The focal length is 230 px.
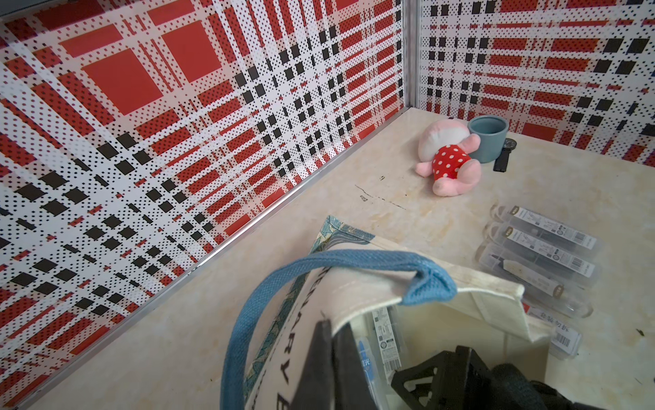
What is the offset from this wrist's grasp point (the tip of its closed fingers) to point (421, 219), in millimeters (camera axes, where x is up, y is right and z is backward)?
(19, 186, -377)

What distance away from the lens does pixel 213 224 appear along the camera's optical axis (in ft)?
1.869

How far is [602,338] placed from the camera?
293mm

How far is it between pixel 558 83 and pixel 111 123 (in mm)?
878

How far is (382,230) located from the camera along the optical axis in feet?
1.562

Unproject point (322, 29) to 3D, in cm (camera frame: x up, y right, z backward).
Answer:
(37.0, -1.8, -52.4)

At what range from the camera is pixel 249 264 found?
512 millimetres

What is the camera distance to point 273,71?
1.639 ft

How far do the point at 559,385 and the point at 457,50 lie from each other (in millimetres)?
685

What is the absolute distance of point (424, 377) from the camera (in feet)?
0.799

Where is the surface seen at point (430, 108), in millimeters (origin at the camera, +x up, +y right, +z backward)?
(302, 340, -781)

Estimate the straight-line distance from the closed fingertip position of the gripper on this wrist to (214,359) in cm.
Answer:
41.1

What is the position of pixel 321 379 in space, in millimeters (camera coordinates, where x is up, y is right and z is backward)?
(-48, -3, -67)

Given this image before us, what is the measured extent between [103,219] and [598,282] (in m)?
0.815

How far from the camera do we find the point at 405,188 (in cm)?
53.8

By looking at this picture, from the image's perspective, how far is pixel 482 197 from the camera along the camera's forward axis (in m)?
0.470

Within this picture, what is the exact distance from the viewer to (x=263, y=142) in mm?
561

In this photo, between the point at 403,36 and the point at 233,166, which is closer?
the point at 233,166

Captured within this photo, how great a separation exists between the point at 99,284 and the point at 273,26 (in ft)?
1.974

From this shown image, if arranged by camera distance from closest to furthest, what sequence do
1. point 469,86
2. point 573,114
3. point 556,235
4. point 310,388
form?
1. point 310,388
2. point 556,235
3. point 573,114
4. point 469,86

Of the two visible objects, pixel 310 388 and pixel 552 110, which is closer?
pixel 310 388

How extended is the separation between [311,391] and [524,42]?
0.731 m

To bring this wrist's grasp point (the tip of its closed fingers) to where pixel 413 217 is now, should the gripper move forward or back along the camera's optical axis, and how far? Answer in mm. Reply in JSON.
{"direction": "forward", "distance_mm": 385}

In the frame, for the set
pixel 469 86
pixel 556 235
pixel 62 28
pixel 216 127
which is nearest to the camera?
pixel 62 28

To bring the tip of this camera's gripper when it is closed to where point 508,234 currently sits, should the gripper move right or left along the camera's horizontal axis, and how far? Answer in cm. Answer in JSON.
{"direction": "right", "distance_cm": 31.5}

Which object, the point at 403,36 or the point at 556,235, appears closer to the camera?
the point at 556,235

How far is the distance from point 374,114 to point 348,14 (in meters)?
0.276
